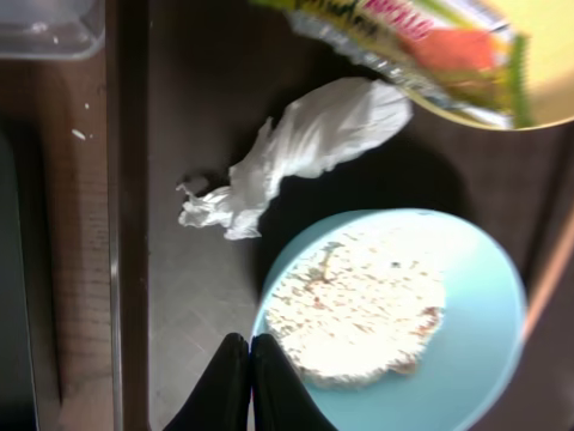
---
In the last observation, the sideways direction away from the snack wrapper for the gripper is left.
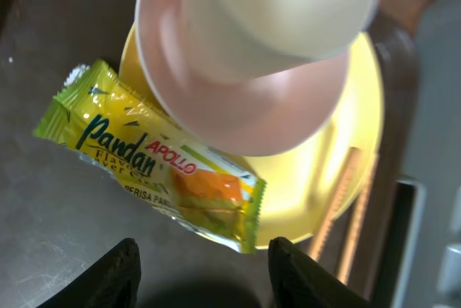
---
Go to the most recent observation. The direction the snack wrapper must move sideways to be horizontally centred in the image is right.
